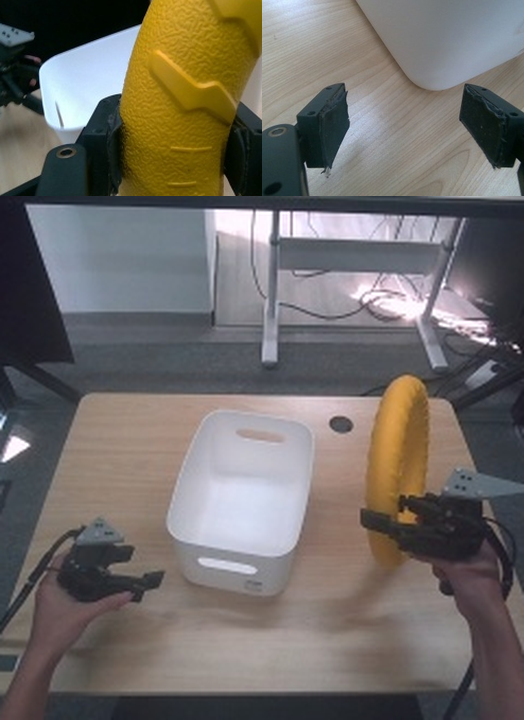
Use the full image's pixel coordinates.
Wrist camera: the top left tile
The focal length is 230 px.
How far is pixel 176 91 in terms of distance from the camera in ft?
0.213

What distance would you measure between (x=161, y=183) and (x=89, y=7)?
1363 millimetres

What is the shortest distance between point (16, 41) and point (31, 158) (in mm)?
191

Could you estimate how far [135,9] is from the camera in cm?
146.7

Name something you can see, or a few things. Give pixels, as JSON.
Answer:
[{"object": "textured yellow ring", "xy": [179, 110]}]

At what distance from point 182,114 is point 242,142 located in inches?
0.91

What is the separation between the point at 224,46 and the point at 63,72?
1.016ft

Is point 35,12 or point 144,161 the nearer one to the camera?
point 144,161

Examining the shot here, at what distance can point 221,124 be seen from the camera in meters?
0.070

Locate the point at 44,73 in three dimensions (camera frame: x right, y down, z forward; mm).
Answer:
(-113, -32, 311)

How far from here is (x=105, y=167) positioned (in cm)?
7.3

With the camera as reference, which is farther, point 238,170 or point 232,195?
point 232,195

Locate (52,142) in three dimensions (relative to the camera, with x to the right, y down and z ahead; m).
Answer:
(-0.139, 0.080, 0.422)

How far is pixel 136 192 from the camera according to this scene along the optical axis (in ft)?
0.260

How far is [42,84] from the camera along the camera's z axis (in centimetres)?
28.6

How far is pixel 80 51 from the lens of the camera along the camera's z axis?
345 millimetres

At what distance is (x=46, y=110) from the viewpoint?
0.230 meters

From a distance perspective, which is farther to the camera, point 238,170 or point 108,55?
point 108,55
